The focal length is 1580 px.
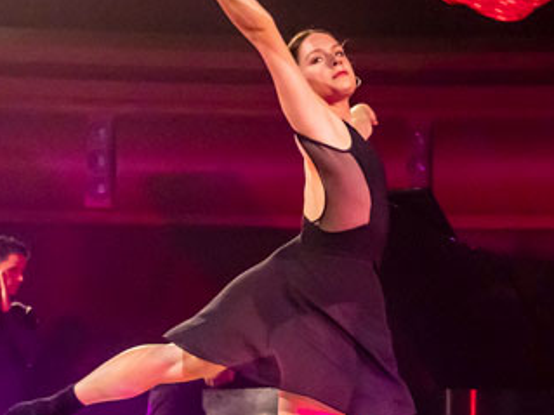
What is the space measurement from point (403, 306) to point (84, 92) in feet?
9.69

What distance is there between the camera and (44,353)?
9.45 meters

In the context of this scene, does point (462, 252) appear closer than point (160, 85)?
Yes

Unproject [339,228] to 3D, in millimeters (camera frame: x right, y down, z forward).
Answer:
(156, 52, 3924)

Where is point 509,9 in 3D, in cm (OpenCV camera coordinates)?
(63, -53, 425)

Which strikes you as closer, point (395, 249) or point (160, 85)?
point (395, 249)

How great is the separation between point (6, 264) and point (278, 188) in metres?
2.51

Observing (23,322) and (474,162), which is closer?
(23,322)

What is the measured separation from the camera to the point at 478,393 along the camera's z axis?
6.46 metres

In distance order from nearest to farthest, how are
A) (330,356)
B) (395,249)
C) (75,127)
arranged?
(330,356)
(395,249)
(75,127)

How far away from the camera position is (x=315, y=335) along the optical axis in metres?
3.84

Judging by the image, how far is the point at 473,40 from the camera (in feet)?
29.7

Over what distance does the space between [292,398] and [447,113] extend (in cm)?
521

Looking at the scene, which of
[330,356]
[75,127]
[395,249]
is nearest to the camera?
[330,356]

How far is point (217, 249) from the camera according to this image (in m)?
9.67

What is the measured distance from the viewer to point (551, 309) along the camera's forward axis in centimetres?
663

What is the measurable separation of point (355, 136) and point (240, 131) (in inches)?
192

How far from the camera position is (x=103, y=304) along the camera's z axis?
9.56 m

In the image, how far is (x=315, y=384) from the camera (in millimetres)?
3817

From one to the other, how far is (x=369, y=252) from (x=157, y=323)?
18.7 feet

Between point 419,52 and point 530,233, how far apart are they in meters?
1.56

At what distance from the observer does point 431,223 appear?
253 inches

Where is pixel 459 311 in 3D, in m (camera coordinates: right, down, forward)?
(0.76, 0.43, 6.51)
